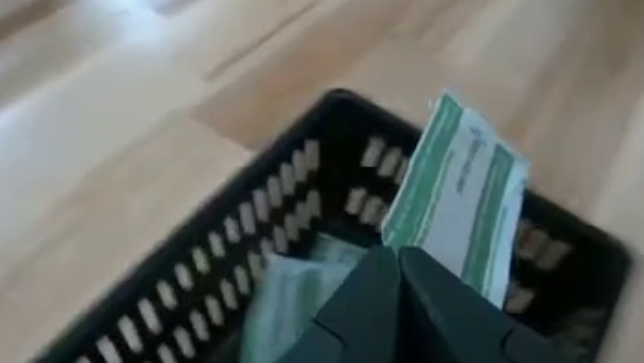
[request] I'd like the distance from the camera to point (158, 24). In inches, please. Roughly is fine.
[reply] Around 12 in.
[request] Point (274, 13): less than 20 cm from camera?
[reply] no
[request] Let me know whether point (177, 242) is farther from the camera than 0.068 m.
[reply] yes
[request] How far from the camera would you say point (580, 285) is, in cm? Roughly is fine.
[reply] Estimated at 18 cm.
